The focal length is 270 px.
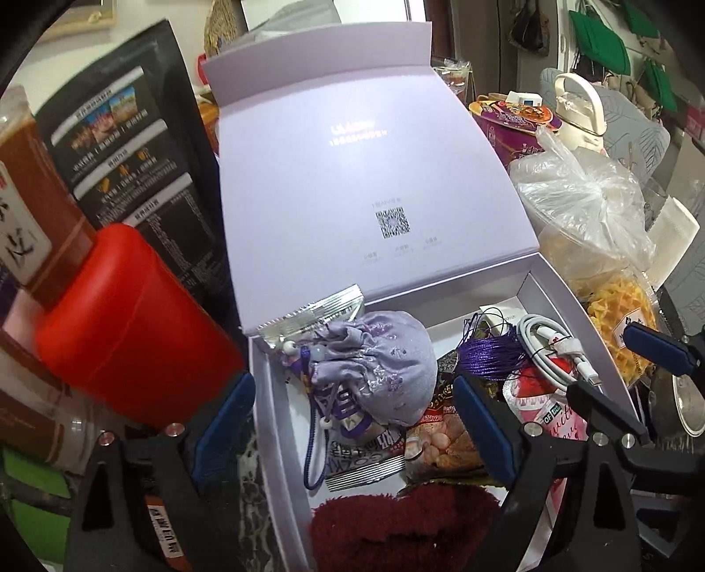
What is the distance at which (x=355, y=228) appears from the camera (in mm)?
168

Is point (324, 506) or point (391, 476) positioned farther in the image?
point (391, 476)

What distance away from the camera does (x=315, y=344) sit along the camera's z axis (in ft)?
0.393

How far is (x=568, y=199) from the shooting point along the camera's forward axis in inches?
5.77

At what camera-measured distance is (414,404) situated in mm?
120

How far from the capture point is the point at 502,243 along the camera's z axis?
0.547ft

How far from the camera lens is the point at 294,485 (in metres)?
0.133

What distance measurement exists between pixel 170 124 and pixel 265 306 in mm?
151

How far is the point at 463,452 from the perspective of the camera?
104 millimetres

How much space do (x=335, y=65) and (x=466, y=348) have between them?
26.6 cm

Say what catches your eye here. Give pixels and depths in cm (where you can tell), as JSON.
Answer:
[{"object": "black bag", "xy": [132, 154]}, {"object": "open lilac gift box", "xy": [282, 423], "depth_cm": 16.2}, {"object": "red canister", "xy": [128, 321], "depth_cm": 9.4}, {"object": "box lid", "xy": [353, 176], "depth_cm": 17.3}, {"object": "purple tassel", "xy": [489, 357], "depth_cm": 13.5}, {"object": "lilac drawstring pouch", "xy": [379, 365], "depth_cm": 11.3}]

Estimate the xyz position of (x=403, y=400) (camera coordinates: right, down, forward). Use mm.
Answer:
(24, 47, 115)

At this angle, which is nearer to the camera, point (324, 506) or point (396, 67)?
point (324, 506)

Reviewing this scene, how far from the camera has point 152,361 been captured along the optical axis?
0.110m

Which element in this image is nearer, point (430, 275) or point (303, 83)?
point (430, 275)

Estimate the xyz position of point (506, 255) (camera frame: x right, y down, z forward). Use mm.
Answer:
(110, -30, 166)

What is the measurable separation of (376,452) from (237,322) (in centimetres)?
17.1

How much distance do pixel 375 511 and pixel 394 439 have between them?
4.7 cm
